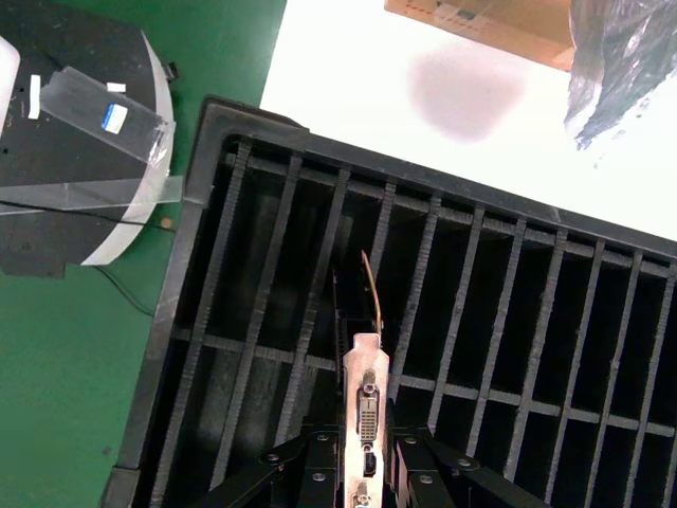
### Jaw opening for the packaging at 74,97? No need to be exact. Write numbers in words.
Ten centimetres

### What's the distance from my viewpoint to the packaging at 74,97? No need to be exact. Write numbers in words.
Eighty-one centimetres

